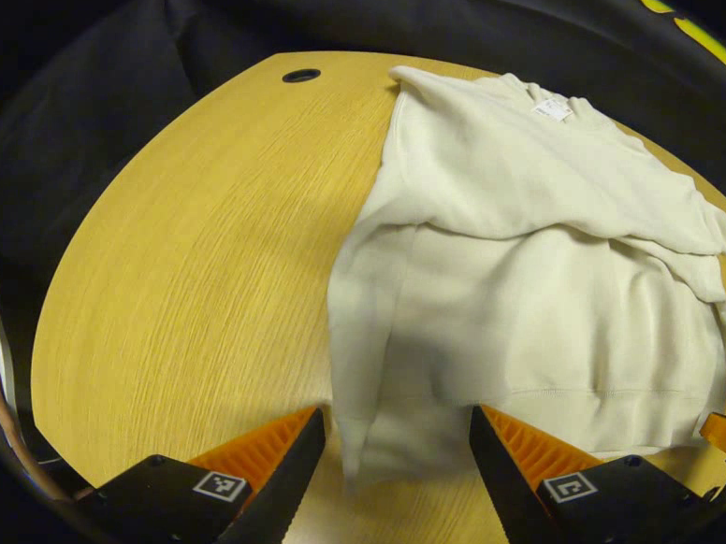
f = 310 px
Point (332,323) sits 0.169 meters from the camera.
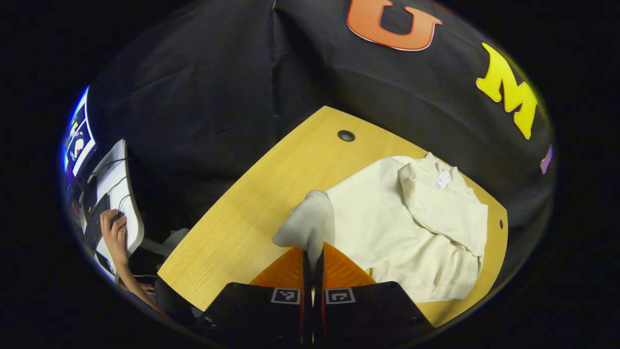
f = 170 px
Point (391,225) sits 0.270 meters from the camera.
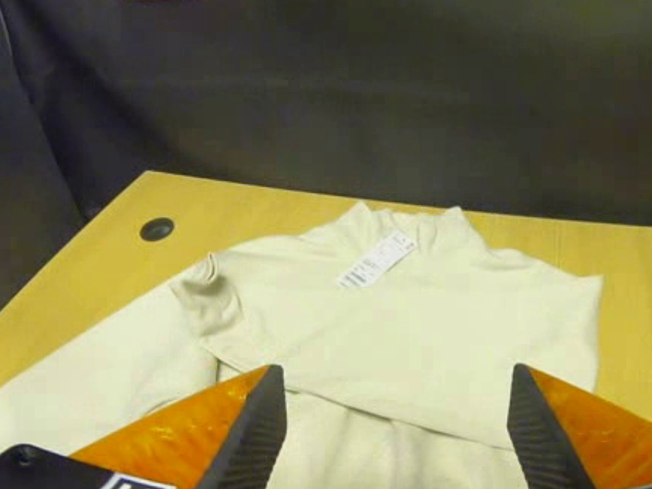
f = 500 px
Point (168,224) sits 0.718 meters from the camera.
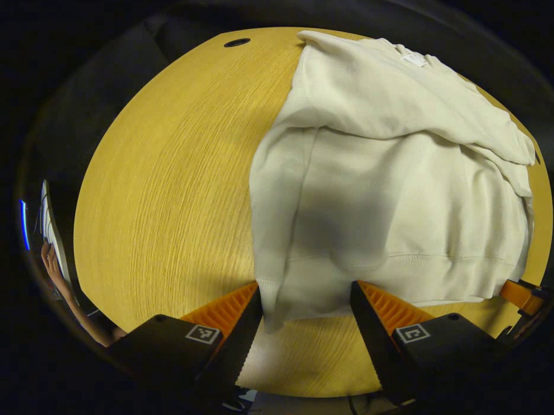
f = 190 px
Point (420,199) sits 0.127 meters from the camera.
